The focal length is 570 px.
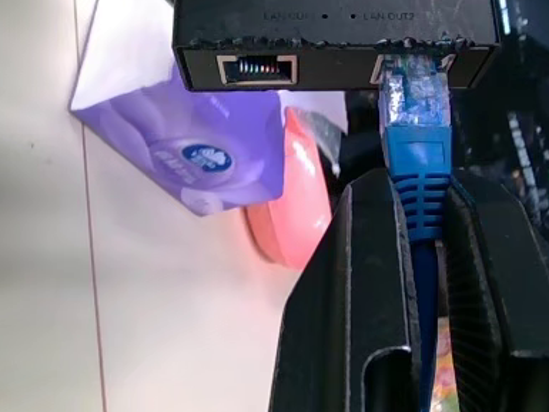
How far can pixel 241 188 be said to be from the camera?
0.349m

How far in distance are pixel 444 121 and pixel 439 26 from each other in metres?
0.020

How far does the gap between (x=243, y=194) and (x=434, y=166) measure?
268mm

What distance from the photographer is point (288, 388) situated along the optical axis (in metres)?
0.061

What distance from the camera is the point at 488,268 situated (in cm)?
6.7

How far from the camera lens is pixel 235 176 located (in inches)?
13.21

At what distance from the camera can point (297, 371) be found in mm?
62

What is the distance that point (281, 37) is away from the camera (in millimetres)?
101

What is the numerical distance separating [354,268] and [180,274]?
11.98 inches

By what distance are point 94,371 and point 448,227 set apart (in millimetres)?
231

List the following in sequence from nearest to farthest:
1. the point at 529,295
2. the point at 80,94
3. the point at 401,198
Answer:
1. the point at 529,295
2. the point at 401,198
3. the point at 80,94

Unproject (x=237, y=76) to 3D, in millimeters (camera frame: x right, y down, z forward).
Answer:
(-7, -26, 112)

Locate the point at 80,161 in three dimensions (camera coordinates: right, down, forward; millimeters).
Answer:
(-99, -23, 296)

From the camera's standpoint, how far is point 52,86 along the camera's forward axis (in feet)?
0.943

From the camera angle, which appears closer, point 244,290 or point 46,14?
point 46,14

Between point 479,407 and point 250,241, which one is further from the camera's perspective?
point 250,241

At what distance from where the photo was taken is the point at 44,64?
0.285 meters

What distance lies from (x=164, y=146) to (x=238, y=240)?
0.169m

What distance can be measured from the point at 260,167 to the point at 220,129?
4.2 cm

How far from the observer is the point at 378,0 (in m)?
0.103

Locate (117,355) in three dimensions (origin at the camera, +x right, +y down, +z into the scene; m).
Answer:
(-0.077, 0.074, 0.292)

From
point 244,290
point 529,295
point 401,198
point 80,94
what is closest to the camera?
point 529,295

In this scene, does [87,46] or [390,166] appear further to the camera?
[87,46]
